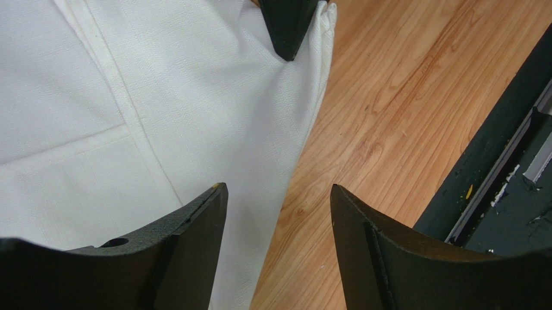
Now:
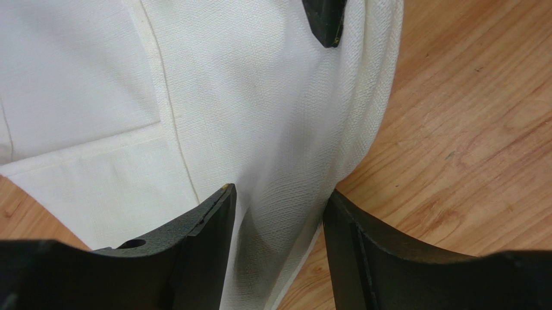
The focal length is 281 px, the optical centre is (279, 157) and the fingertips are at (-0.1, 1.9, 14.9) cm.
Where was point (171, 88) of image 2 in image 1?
[133, 93]
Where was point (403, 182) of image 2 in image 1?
[344, 130]
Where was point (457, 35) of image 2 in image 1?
[352, 36]
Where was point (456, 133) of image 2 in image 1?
[367, 94]
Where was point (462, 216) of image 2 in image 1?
[382, 145]
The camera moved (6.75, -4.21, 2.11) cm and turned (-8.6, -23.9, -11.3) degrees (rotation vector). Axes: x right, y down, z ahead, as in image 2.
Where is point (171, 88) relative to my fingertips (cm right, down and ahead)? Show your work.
Same point in image 1: (133, 93)
Lens distortion: small
Corrected for the turn = (133, 93) rotated by (8.6, 23.9, 11.3) degrees = (275, 41)
Shift in x = 275 - 171 = 104 px
Pixels from centre = 275 - 279 = -4 px
Depth = (focal length * move right - pixels from centre * move ahead) / shift = (281 * 6.75 - (-4) * 2.11) / 104 = (1896.75 - (-8.44)) / 104 = 1905.19 / 104 = 18.3 cm
Right of the camera = (x - centre x) * depth / focal length = (171 - 279) * 18.3 / 281 = -7.0 cm
Down from the camera = (y - centre y) * depth / focal length = (88 - 157) * 18.3 / 281 = -4.5 cm
From the fingertips = (right, down, depth) - fingertips = (-7.0, -4.5, 18.3) - (-0.1, 1.9, 14.9) = (-6.9, -6.4, 3.4) cm
If I closed now, would that point be between the fingertips? no
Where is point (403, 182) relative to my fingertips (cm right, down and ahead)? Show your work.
Same point in image 1: (344, 130)
Lens distortion: small
Corrected for the turn = (344, 130) rotated by (8.6, 23.9, 11.3) degrees = (504, 105)
Shift in x = 504 - 403 = 101 px
Pixels from centre = 504 - 279 = 225 px
Depth = (focal length * move right - pixels from centre * move ahead) / shift = (281 * 6.75 - 225 * 2.11) / 101 = (1896.75 - 474.75) / 101 = 1422 / 101 = 14.1 cm
Right of the camera = (x - centre x) * depth / focal length = (403 - 279) * 14.1 / 281 = 6.2 cm
Down from the camera = (y - centre y) * depth / focal length = (182 - 157) * 14.1 / 281 = 1.3 cm
From the fingertips = (right, down, depth) - fingertips = (6.2, 1.3, 14.1) - (-0.1, 1.9, 14.9) = (6.3, -0.6, -0.8) cm
If I closed now, would that point be between the fingertips? no
